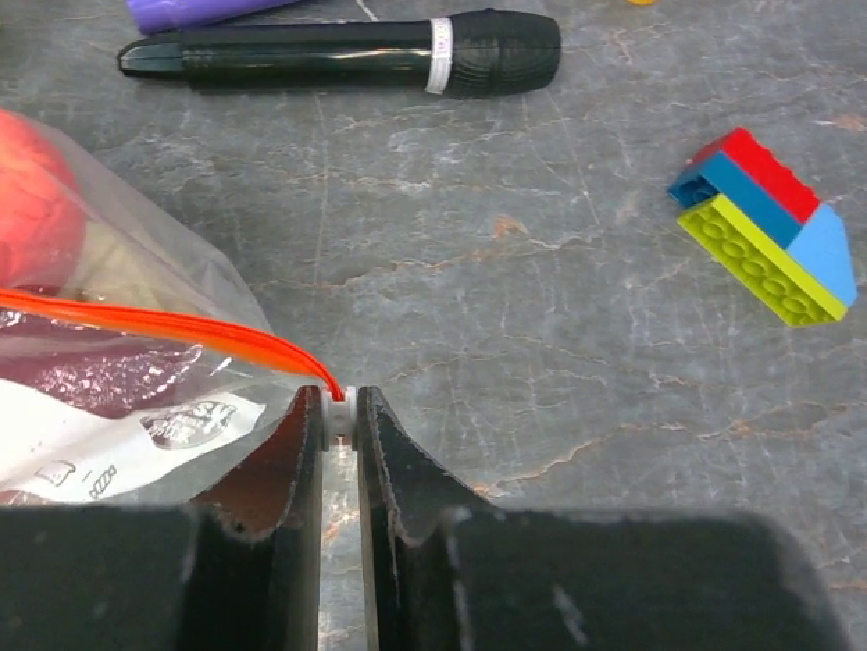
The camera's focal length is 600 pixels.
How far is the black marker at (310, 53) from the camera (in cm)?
31.6
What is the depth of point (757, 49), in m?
0.374
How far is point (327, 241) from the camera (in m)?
0.333
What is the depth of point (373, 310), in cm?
33.2
